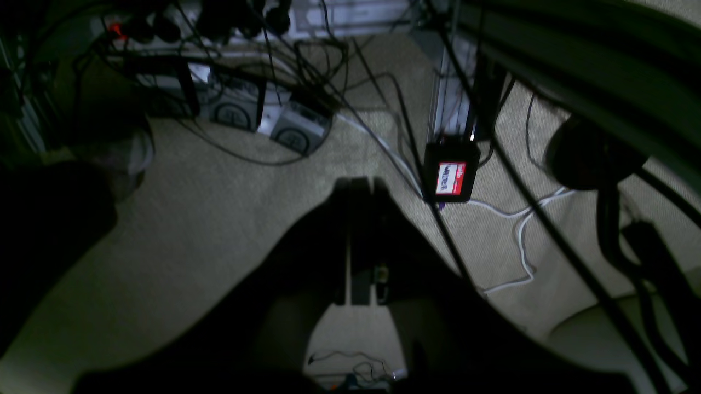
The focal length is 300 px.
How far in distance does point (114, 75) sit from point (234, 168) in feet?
0.901

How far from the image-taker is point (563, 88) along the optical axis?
21.8 centimetres

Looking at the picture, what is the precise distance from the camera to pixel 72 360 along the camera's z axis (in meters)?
1.445

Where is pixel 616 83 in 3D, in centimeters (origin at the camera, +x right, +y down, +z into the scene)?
(16.0, -7.2, 18.0)

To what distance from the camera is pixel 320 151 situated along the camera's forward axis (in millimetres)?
670

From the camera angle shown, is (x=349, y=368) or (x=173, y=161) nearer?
(x=173, y=161)

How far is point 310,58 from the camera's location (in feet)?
1.806

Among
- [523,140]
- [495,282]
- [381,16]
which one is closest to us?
[381,16]

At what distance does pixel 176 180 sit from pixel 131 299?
670 millimetres

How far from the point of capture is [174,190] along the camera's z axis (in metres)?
0.756

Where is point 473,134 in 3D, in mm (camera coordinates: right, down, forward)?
(227, -128, 578)

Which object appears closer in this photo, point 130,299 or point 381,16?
point 381,16

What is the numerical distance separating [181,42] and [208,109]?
166 mm

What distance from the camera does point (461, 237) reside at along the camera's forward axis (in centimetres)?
85.8

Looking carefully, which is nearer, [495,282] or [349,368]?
[495,282]

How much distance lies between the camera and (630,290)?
0.971 meters

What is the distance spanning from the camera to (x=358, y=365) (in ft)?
4.457

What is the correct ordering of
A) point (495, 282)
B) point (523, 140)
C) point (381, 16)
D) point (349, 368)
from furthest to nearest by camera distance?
point (349, 368) > point (495, 282) > point (523, 140) > point (381, 16)

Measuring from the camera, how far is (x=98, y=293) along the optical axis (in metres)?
1.075

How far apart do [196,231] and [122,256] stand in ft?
1.036

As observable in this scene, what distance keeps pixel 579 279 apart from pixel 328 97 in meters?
0.976

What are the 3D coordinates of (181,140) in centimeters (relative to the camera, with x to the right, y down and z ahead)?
(-39.2, -13.3, 66.4)

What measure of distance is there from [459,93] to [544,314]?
0.971 m
